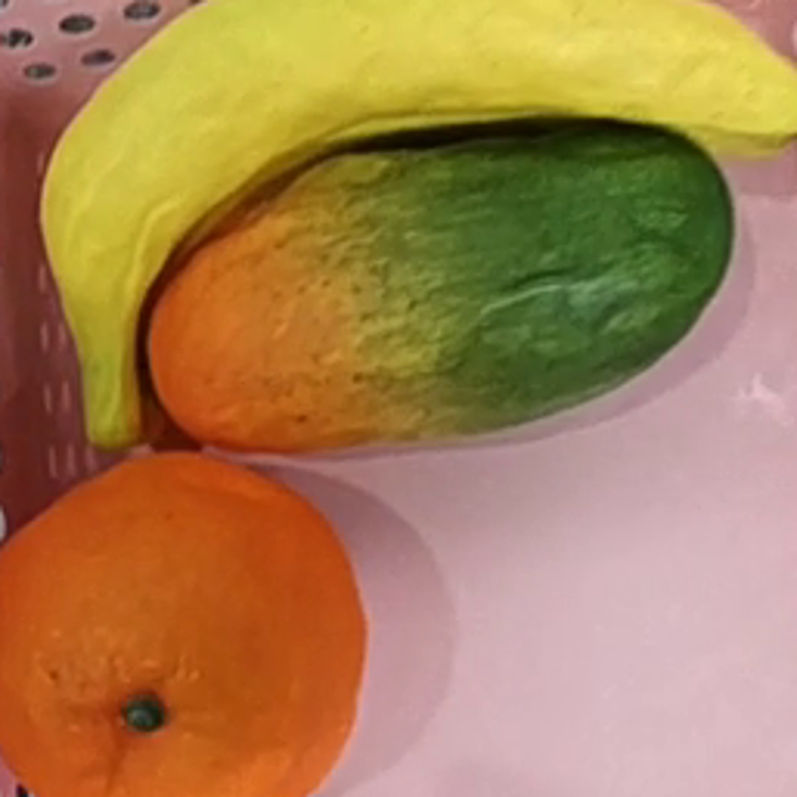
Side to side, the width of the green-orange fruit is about 6 centimetres.
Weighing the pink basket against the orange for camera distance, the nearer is the orange.
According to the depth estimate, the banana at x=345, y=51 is 17 centimetres from the camera.
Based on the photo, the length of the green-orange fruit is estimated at 11 centimetres.
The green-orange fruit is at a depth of 18 centimetres.
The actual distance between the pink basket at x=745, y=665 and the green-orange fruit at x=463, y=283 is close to 11 centimetres.
